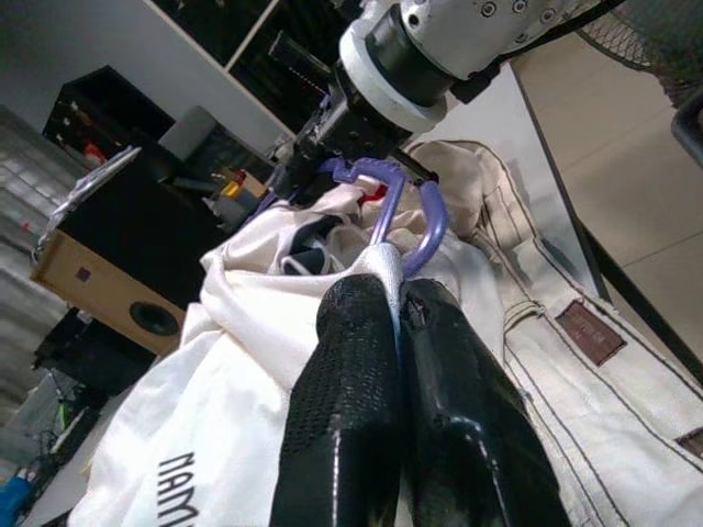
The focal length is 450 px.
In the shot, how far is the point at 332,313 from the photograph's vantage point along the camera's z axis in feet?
0.26

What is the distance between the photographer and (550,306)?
0.809 ft

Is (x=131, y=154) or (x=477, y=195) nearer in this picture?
(x=477, y=195)

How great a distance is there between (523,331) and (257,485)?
155 millimetres

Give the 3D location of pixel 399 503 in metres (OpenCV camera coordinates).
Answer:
(0.006, 0.034, 0.063)

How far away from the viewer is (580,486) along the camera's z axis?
0.15m

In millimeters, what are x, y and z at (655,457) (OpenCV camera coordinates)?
(101, 65, 148)

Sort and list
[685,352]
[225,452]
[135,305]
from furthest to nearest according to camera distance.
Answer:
[135,305]
[685,352]
[225,452]

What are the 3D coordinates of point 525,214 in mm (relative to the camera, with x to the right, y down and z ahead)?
(127, -35, 329)

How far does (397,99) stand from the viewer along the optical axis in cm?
21.7

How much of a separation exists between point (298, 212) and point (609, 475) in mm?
254

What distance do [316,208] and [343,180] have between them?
3.43 inches

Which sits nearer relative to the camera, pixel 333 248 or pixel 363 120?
pixel 363 120

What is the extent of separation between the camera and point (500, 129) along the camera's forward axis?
1.562ft

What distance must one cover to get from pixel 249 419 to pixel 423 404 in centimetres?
19.9

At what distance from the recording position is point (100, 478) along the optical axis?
268mm

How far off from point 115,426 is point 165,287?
66.6 centimetres

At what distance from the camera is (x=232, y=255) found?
1.177 feet

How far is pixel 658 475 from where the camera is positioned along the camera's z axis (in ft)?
0.46

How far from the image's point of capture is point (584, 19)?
20.5 centimetres

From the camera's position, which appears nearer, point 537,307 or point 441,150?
point 537,307

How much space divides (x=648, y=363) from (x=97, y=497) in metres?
0.30

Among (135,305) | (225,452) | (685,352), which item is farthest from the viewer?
(135,305)
